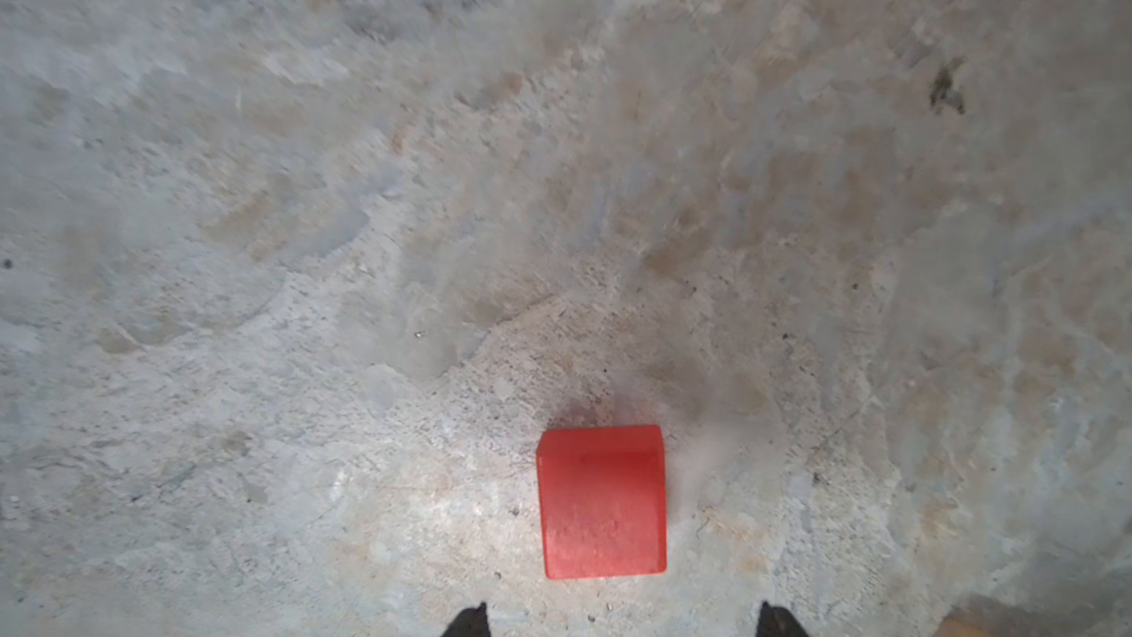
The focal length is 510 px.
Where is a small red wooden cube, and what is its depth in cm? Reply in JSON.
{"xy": [600, 501], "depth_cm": 11.8}
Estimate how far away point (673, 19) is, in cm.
10.9
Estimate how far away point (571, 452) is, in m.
0.117
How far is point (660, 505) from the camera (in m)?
0.119
